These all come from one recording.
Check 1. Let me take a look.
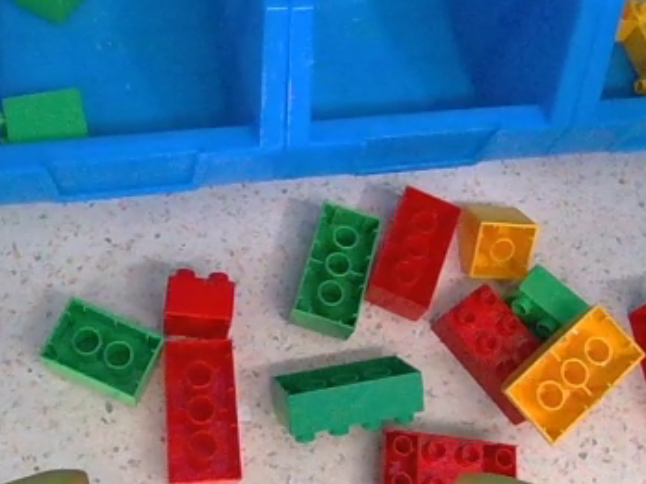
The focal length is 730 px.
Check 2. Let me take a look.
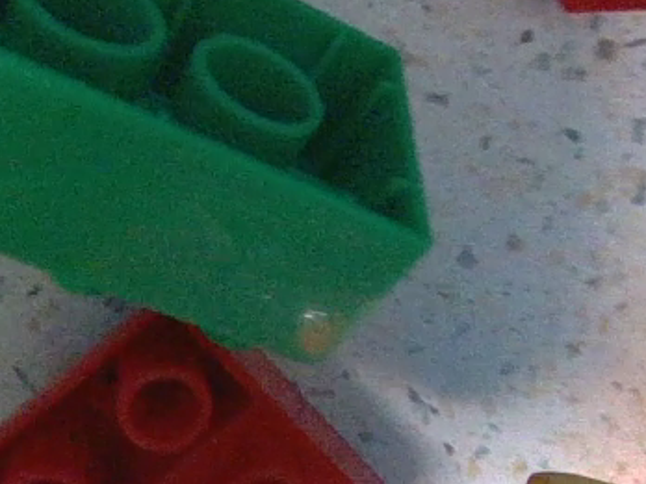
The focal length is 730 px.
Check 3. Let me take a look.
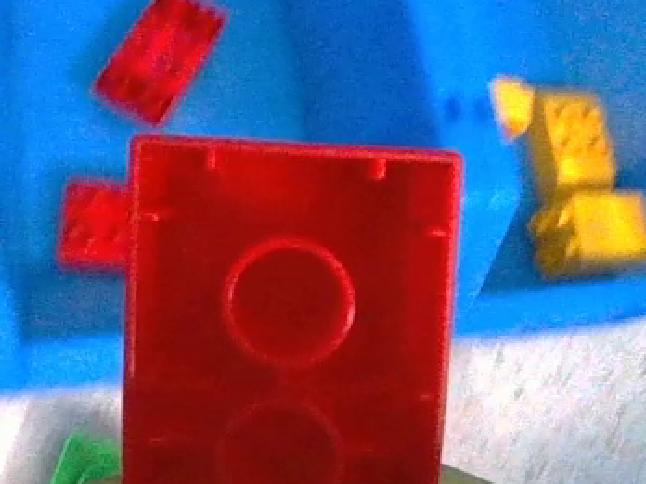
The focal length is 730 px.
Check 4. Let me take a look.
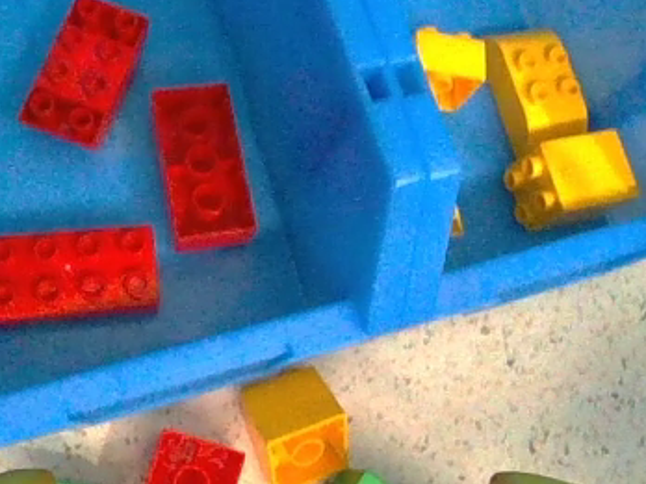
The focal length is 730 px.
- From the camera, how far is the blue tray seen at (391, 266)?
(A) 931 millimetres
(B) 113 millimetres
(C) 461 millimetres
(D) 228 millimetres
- (D)
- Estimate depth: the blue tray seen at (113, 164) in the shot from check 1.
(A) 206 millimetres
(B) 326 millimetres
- (B)
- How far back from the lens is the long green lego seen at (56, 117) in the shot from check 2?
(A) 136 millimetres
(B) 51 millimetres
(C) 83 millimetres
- (B)
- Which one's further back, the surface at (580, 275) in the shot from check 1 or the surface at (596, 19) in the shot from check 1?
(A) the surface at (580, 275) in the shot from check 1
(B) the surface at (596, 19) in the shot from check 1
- (A)
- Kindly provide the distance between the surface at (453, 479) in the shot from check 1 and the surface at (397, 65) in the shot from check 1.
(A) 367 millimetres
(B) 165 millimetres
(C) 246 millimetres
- (C)
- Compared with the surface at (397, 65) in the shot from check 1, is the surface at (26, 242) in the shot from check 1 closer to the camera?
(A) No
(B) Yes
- (B)
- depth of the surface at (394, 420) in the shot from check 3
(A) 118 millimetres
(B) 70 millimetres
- (B)
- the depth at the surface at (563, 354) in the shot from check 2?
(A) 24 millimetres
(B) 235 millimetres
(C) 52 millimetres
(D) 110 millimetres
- (D)
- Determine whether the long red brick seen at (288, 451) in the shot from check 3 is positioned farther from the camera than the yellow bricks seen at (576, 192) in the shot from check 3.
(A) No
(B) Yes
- (A)
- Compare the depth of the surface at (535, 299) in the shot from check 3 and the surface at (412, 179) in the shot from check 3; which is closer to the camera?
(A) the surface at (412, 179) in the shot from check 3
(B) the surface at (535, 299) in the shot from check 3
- (A)
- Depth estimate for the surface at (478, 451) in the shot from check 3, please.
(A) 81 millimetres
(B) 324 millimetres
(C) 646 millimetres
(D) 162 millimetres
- (B)
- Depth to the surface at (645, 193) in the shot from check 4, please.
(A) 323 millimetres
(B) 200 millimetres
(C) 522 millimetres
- (A)
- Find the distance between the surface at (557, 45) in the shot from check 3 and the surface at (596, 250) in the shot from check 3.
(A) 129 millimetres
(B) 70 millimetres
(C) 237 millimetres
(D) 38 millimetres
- (A)
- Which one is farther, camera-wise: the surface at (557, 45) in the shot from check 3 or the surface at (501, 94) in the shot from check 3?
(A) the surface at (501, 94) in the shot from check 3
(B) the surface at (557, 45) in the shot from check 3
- (B)
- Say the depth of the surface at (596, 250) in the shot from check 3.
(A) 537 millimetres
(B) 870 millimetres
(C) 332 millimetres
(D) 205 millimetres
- (C)
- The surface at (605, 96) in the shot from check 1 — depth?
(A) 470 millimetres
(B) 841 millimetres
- (A)
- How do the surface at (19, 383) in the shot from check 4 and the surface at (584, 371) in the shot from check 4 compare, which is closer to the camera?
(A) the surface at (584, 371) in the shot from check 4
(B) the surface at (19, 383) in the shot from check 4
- (B)
